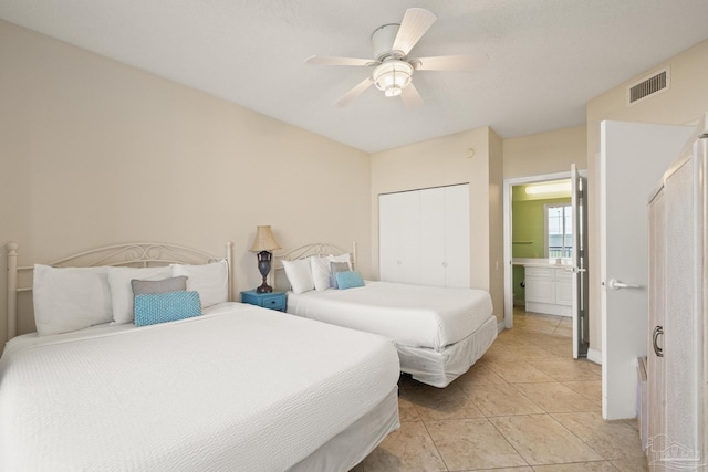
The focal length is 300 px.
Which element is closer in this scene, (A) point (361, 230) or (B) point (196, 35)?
(B) point (196, 35)

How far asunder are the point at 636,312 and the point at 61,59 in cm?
451

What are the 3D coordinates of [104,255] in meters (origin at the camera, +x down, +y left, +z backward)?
(0.16, 2.01, -2.42)

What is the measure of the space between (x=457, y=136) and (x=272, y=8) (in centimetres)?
303

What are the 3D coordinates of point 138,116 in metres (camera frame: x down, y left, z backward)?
(-1.04, 1.88, -2.63)

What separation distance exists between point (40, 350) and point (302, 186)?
292cm

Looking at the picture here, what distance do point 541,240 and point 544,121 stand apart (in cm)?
288

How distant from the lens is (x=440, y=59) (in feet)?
6.61

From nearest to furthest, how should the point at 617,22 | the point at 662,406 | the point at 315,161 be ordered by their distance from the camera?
the point at 662,406
the point at 617,22
the point at 315,161

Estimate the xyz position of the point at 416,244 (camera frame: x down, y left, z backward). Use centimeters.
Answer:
(14, -97, -468)

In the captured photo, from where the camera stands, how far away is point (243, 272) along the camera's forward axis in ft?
11.1

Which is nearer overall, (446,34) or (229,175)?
(446,34)

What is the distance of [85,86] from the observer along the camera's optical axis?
2359 mm

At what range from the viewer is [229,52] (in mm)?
2387

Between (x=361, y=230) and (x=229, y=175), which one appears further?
(x=361, y=230)

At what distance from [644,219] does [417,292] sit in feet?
6.59

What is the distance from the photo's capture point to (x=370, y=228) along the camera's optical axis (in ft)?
17.0

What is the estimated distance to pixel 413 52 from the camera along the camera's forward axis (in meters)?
2.36

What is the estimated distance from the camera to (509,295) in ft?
14.6

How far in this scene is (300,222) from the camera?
4016 mm

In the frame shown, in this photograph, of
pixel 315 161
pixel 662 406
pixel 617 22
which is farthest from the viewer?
pixel 315 161

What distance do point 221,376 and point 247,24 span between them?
87.1 inches

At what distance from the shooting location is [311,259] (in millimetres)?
3814
